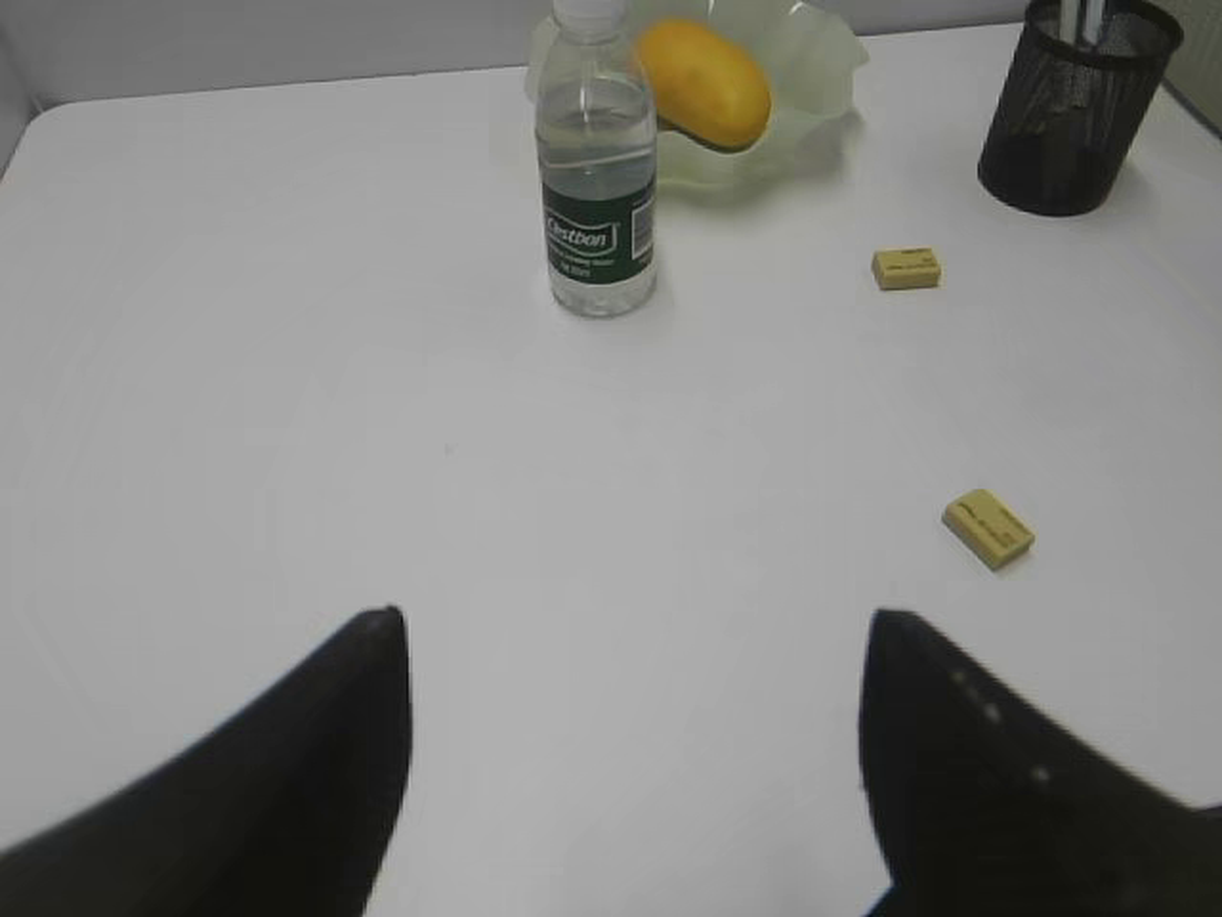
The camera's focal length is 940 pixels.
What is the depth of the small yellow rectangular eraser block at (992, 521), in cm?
41.8
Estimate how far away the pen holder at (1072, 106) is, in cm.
51.1
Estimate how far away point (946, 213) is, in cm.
56.9
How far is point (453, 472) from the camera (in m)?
0.44
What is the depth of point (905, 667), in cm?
10.2
